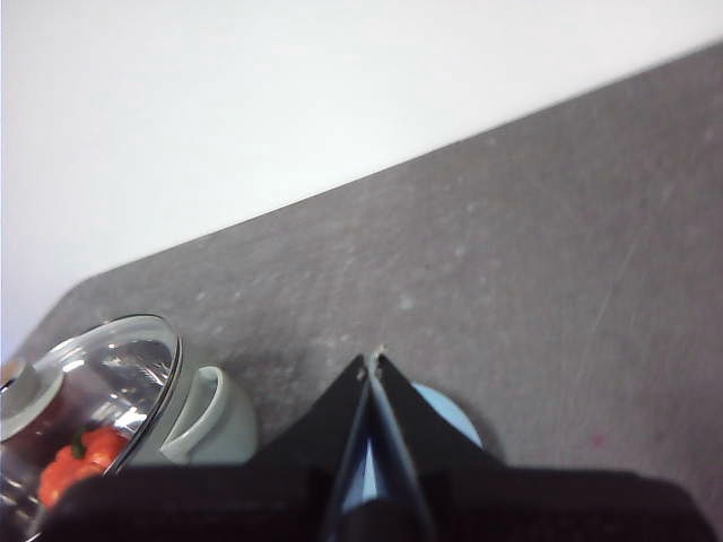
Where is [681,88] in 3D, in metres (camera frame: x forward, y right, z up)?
(0.610, 0.371, 0.216)

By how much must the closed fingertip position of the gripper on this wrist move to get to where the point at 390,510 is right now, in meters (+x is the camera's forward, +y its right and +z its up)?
(-0.048, 0.003, -0.015)

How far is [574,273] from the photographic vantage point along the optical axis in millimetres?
468

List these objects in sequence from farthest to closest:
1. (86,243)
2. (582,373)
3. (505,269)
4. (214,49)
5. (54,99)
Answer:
(86,243), (54,99), (214,49), (505,269), (582,373)

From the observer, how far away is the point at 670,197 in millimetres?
485

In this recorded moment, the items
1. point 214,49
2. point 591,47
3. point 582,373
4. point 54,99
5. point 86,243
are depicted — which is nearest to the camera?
point 582,373

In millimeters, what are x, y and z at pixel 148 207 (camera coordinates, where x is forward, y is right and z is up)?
(928, -403, 113)

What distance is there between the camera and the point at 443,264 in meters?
0.565

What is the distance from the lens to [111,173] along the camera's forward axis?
0.890 meters

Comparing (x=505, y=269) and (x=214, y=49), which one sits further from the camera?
(x=214, y=49)

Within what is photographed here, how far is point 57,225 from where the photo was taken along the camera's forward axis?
38.42 inches

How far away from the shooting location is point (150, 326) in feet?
1.537

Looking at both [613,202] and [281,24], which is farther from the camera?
[281,24]

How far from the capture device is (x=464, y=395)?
1.389 feet

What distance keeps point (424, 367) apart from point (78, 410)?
13.18 inches

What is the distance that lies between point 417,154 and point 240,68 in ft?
0.958

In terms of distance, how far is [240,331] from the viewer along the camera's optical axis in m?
0.649

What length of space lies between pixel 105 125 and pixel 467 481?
3.045 ft

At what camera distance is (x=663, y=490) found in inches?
2.19

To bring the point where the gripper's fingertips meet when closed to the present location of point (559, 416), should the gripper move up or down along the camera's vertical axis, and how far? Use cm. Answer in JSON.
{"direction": "down", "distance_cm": 8.1}

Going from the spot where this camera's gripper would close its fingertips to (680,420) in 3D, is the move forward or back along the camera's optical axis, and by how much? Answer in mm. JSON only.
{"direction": "forward", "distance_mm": 199}

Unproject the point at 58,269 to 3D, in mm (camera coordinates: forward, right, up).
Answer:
(1047, -638, 1)

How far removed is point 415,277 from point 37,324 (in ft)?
2.629

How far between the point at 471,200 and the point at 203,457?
0.423 meters

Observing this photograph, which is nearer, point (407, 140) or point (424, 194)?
point (424, 194)

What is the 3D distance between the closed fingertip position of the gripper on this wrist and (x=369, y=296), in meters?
0.449

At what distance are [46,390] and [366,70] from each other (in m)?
0.561
